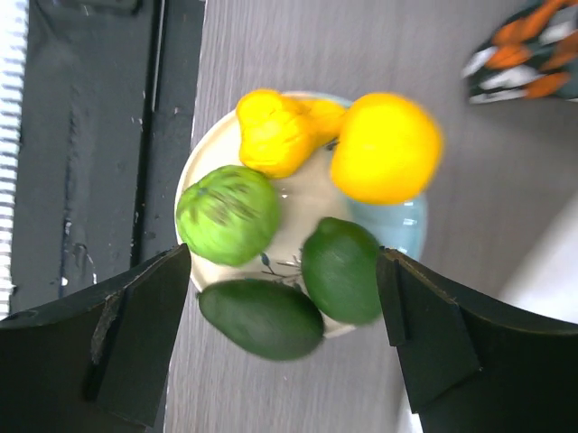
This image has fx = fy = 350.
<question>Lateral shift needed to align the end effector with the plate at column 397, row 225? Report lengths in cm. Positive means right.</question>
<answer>9.4</answer>
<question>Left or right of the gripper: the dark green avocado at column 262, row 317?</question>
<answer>left</answer>
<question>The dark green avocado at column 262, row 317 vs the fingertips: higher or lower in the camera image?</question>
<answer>lower</answer>
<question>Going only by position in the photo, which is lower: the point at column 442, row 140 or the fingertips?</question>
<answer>the fingertips</answer>
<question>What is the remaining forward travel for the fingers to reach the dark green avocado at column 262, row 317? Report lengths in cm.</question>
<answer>2.6</answer>
